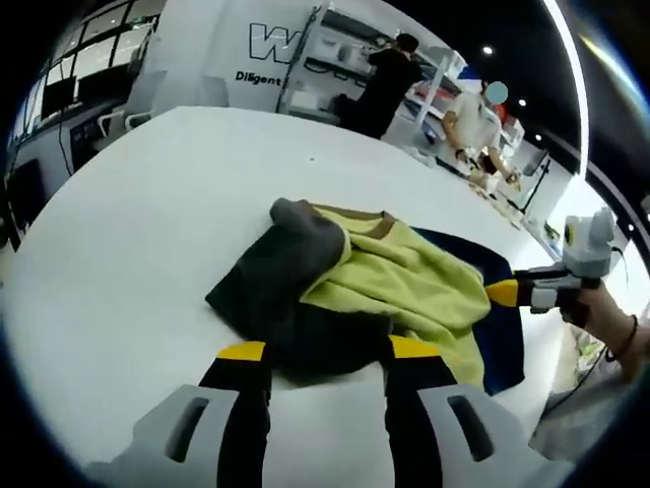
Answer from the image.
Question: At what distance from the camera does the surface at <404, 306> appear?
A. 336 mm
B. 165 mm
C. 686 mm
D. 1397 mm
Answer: B. 165 mm

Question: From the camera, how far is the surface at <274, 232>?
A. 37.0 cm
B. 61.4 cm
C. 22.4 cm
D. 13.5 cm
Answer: D. 13.5 cm

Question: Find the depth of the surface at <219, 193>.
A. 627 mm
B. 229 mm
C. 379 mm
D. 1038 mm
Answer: B. 229 mm

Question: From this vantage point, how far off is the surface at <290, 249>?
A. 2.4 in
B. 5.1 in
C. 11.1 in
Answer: B. 5.1 in

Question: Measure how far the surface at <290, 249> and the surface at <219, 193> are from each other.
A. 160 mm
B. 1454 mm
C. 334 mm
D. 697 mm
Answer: A. 160 mm

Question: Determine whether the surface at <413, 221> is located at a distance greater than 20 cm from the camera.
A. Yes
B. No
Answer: A. Yes

